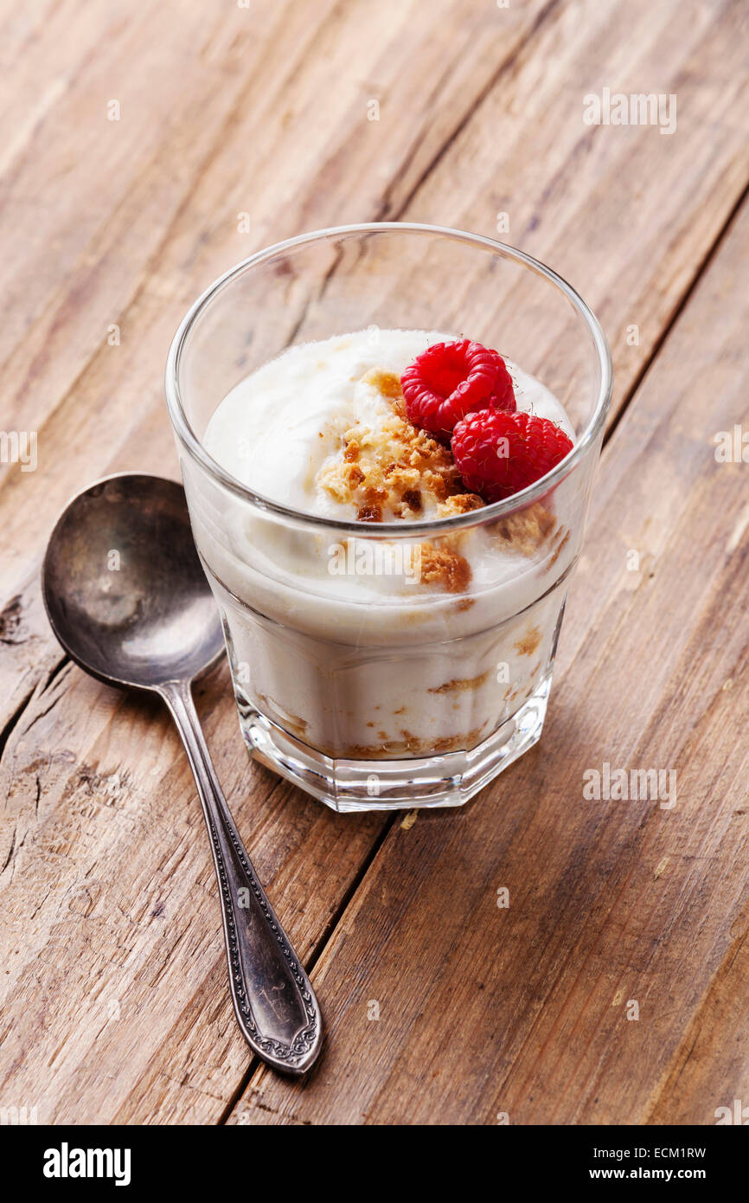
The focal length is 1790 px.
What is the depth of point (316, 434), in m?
0.350
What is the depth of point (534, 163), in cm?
49.0
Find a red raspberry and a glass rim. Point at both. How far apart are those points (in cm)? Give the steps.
Red raspberry: pixel (506, 451), depth ≈ 33.5 cm
Glass rim: pixel (396, 524), depth ≈ 31.5 cm
Offset in the image plane ≈ 2.5 cm
Depth offset = 33.5 - 31.5 = 2.0 cm
Straight-line distance = √(offset in the image plane² + depth offset²) = √(2.5² + 2.0²) = 3.2 cm
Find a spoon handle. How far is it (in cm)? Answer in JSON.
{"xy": [249, 923], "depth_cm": 35.8}
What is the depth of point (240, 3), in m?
0.525
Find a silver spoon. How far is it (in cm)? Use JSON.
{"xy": [163, 651], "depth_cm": 40.0}
